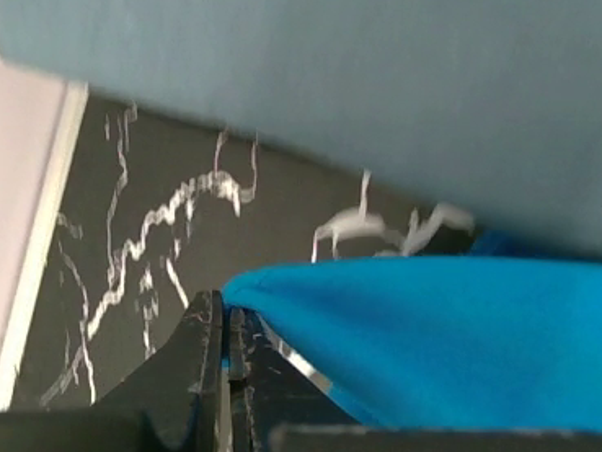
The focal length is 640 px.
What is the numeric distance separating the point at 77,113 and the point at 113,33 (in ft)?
0.233

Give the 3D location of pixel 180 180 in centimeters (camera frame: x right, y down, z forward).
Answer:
(-4.1, -1.5, 21.2)

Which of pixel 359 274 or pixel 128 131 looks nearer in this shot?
pixel 359 274

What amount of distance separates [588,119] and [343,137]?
4.8 cm

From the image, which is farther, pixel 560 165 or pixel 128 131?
pixel 128 131

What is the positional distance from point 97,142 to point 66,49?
0.171 ft

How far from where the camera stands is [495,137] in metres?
0.130

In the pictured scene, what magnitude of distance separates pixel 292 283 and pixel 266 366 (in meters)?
0.048

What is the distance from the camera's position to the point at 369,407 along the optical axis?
5.86 inches

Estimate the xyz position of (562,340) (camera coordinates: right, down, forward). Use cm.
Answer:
(5.4, 2.4, 13.8)

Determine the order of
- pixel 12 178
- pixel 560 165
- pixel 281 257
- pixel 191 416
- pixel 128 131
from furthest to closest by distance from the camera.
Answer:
pixel 12 178, pixel 128 131, pixel 281 257, pixel 560 165, pixel 191 416

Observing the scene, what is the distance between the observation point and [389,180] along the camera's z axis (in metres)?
0.144

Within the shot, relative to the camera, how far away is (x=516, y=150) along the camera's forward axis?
0.424ft

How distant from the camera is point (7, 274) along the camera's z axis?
240 mm

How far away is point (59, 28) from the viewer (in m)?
0.179

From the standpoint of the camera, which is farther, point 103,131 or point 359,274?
point 103,131

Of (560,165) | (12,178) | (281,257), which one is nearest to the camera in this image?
(560,165)

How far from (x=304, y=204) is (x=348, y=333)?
0.186 ft

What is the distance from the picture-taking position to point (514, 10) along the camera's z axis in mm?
126

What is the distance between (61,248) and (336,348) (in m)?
0.129

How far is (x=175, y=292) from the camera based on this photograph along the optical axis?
0.209 meters

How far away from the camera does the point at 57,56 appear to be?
18.3 centimetres

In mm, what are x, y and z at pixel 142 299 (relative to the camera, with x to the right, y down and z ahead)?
(-54, 25, 214)
